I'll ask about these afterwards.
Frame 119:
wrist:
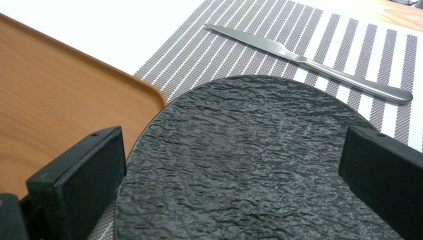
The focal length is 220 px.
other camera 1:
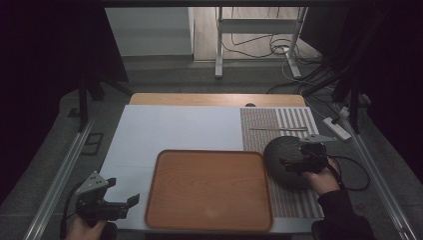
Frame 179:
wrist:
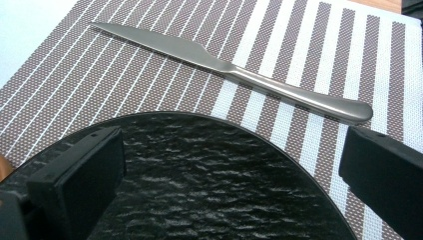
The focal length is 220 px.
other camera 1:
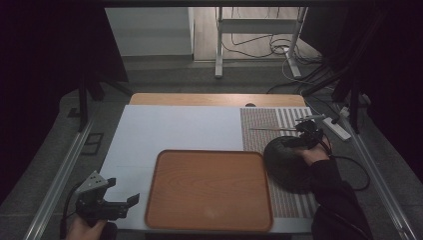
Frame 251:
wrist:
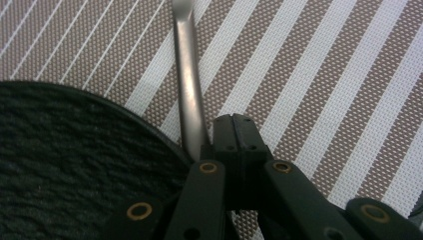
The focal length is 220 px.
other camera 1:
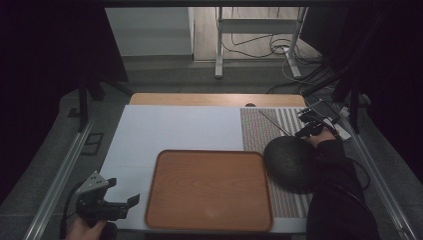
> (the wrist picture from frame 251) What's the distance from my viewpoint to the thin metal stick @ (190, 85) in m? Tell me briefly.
0.110 metres.
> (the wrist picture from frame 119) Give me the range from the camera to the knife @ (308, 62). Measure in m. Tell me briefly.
0.233 metres from the camera.
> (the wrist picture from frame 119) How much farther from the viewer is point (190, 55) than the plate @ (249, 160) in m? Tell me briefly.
0.075 metres.
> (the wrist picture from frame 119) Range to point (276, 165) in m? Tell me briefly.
Roughly 0.168 metres from the viewpoint.
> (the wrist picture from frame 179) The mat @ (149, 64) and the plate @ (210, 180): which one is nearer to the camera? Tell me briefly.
The plate.
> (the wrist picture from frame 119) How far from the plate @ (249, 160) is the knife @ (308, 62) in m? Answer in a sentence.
My estimate is 0.135 metres.
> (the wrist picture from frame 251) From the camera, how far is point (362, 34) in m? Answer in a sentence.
Its depth is about 0.113 metres.
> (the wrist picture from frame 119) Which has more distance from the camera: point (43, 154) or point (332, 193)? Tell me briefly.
point (43, 154)
